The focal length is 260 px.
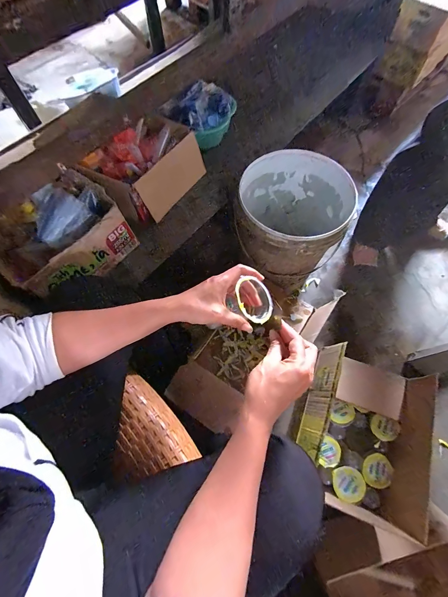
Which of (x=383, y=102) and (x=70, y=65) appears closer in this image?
(x=383, y=102)

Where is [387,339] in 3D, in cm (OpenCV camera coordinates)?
(55.3, 13.9, 87.3)

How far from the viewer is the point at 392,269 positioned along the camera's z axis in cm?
95.5

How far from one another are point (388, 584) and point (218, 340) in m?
0.75

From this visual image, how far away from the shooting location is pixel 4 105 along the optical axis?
1.32 m

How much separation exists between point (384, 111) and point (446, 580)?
1617mm

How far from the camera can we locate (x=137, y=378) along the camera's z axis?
539 millimetres

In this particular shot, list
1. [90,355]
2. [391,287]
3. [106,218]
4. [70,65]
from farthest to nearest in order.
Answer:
[70,65]
[391,287]
[106,218]
[90,355]

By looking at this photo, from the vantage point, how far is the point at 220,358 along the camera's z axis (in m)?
0.84

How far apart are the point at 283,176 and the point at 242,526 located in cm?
81.8

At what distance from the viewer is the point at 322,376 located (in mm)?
655

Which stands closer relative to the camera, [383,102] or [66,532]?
[66,532]

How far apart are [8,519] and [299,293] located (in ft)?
2.90

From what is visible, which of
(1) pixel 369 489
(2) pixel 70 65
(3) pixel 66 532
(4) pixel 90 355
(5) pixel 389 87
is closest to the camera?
(3) pixel 66 532

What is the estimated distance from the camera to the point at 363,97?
3.829 feet

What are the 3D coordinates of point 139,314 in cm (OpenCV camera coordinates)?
(-12.4, 2.3, 37.8)

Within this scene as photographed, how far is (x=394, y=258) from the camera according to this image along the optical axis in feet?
3.17

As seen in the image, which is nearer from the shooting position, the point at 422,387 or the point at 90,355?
the point at 90,355

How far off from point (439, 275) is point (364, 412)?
2.043ft

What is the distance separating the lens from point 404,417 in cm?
65.1

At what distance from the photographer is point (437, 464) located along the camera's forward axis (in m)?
0.73

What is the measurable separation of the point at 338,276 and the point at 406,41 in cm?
97.3

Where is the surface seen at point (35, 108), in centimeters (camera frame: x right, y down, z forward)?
(-101.8, -102.4, 138.8)
